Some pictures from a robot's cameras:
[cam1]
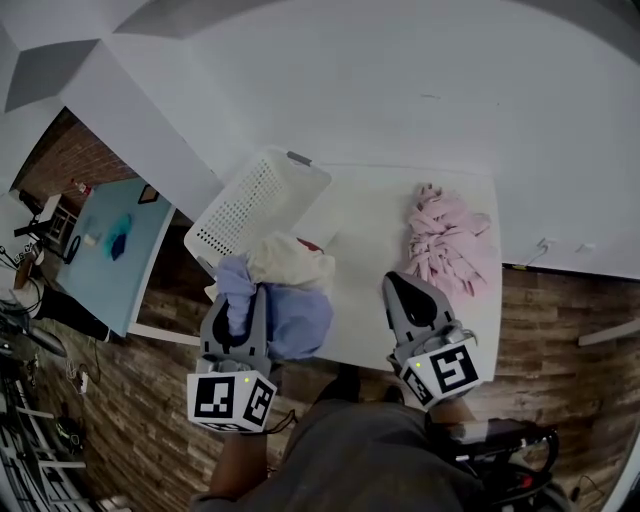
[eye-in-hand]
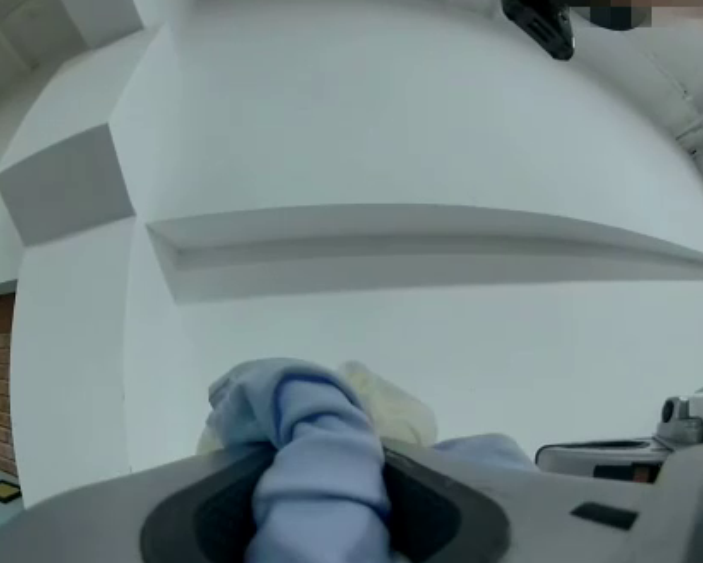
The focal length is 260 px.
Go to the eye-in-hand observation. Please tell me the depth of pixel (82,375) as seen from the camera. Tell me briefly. 31.8 cm or so.
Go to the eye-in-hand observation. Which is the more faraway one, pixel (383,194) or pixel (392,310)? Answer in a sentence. Pixel (392,310), it's more distant.
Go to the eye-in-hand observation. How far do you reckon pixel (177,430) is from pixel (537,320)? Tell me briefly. approx 104.6 cm
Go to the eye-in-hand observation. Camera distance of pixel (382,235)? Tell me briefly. Close to 70.8 cm.
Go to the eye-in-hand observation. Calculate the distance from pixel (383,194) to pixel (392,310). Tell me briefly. About 27.9 cm apart.
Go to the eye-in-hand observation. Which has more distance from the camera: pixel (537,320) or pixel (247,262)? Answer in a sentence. It's pixel (537,320).
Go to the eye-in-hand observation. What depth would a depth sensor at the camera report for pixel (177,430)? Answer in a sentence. Pixel (177,430) sits about 46.2 cm away.
